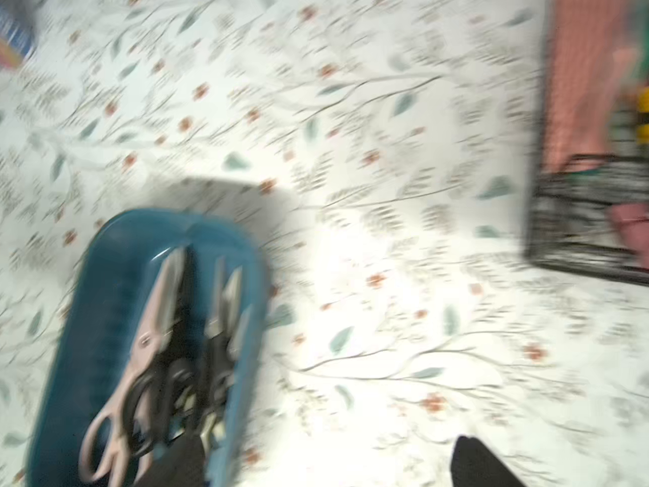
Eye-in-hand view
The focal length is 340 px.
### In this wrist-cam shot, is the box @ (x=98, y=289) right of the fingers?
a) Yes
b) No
b

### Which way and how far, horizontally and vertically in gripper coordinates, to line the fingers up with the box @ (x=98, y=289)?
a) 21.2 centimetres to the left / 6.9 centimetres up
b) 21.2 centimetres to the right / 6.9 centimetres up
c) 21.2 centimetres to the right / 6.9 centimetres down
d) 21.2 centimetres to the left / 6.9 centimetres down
d

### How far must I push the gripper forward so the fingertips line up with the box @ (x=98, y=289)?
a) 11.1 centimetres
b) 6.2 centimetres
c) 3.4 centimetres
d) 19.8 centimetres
d

